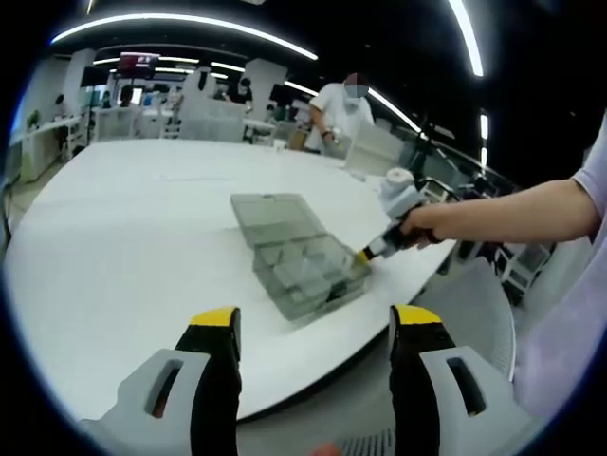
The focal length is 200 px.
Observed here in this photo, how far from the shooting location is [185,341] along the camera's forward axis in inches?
2.40

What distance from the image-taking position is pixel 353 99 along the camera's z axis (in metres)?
1.575

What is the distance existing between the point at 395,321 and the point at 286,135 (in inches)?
129.53

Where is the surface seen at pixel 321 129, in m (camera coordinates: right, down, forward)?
(0.090, -0.762, 1.570)

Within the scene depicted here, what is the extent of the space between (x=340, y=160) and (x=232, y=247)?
1.568 m

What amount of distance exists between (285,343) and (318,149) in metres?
1.666

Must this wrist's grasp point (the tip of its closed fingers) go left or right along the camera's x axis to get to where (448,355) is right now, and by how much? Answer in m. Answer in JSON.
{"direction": "right", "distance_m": 0.057}

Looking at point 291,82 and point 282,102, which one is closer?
point 282,102

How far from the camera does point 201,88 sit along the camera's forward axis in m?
1.640

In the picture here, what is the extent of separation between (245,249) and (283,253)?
86 mm

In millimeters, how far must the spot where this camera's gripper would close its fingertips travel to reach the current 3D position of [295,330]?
143

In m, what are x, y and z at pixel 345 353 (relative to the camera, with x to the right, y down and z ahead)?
(0.045, 0.172, 0.218)

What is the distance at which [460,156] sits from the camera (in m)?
4.162

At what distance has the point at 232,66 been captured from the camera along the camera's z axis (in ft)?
12.670

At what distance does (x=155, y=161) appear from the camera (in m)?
0.544

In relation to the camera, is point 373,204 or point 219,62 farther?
point 219,62

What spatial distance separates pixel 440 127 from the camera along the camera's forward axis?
416.6 cm

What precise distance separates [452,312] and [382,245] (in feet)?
0.562

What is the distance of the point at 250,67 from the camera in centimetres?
404.3

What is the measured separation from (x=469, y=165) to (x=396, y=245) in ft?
18.983

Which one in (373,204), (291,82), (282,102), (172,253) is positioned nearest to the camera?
(172,253)

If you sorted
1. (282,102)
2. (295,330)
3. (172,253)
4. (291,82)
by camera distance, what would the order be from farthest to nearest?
(291,82) > (282,102) > (172,253) > (295,330)

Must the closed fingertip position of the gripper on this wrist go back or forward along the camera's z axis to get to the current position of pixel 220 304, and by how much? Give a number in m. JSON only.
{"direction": "forward", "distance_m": 0.105}

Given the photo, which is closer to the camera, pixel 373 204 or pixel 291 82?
pixel 373 204

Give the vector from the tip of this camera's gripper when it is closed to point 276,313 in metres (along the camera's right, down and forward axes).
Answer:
(-0.044, 0.074, 0.123)

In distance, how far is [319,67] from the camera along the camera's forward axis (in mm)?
4247

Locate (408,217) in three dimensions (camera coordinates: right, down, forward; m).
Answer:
(0.159, -0.006, 0.305)
